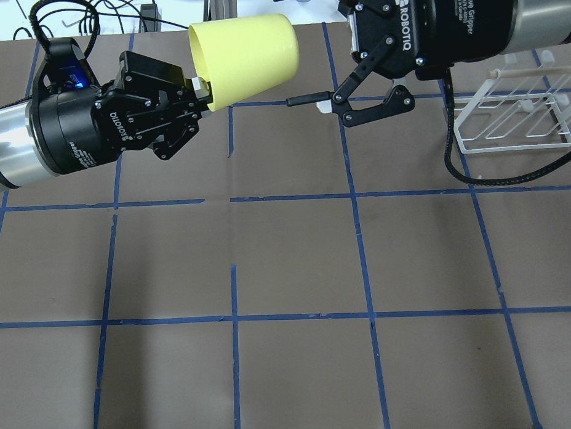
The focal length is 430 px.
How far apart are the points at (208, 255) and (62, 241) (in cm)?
29.7
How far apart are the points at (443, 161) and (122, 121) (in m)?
0.74
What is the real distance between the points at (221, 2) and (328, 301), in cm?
69.5
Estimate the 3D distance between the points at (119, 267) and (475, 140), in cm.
78.0
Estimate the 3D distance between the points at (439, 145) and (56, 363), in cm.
87.0
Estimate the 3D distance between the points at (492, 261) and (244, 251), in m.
0.46
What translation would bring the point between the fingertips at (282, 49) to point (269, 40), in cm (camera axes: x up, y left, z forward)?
-0.1, 1.3, -2.2
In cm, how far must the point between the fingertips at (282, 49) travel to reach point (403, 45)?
10.0
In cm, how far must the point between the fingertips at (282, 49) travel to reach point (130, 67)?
13.3
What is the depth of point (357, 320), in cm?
76.9
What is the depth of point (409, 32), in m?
0.35
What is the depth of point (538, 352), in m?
0.74
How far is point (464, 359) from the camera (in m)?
0.74
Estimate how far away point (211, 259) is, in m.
0.83
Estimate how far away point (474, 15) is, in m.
0.32
